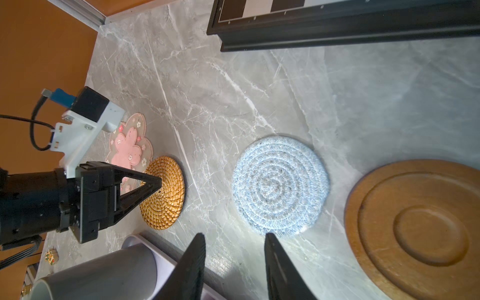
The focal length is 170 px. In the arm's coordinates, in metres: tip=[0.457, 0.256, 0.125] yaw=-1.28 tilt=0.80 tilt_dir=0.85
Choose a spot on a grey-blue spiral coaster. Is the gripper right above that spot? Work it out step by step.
Grey-blue spiral coaster: pixel (280, 187)
Spot straight below the gripper: (278, 211)
Gap right in the picture ≈ 0.004 m
Gap up in the picture ≈ 0.025 m
Picture right, in the arm's axes = (cos(yaw), sin(yaw)) = (cos(-1.28), sin(-1.28)) = (0.287, -0.958)
Picture up, in the arm's axes = (-sin(yaw), cos(yaw)) = (0.958, 0.287)
Move = gap right × picture right + gap up × picture up = 0.004 × (0.287, -0.958) + 0.025 × (0.958, 0.287) = (0.025, 0.003) m
New position = tip + move = (0.457, 0.256) + (0.025, 0.003) = (0.482, 0.259) m
Length of the move = √(0.025² + 0.003²) = 0.025 m
Lined up (within 0.02 m)? 0.025 ≥ 0.02, so no
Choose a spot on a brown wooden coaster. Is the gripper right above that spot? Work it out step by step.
Brown wooden coaster: pixel (420, 228)
Spot straight below the gripper: (278, 211)
Gap right in the picture ≈ 0.111 m
Gap up in the picture ≈ -0.004 m
Picture right, in the arm's axes = (cos(yaw), sin(yaw)) = (cos(-1.28), sin(-1.28)) = (0.287, -0.958)
Picture up, in the arm's axes = (-sin(yaw), cos(yaw)) = (0.958, 0.287)
Move = gap right × picture right + gap up × picture up = 0.111 × (0.287, -0.958) + (-0.004) × (0.958, 0.287) = (0.028, -0.107) m
New position = tip + move = (0.457, 0.256) + (0.028, -0.107) = (0.485, 0.149) m
Length of the move = √(0.028² + (-0.107)²) = 0.111 m
Lined up (within 0.02 m)? 0.111 ≥ 0.02, so no
